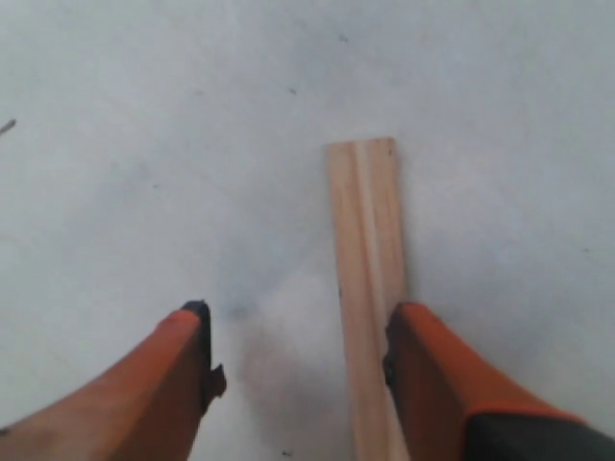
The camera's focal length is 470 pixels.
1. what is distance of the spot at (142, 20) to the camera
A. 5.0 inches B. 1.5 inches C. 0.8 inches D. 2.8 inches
A
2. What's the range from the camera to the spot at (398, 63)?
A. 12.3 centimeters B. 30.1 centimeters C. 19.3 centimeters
A
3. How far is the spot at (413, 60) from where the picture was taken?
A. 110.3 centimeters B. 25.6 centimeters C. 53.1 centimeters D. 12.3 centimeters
D
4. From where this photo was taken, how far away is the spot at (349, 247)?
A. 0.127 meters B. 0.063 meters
A
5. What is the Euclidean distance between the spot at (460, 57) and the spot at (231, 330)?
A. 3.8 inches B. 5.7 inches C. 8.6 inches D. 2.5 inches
A
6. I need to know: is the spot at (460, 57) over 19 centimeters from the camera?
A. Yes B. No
B
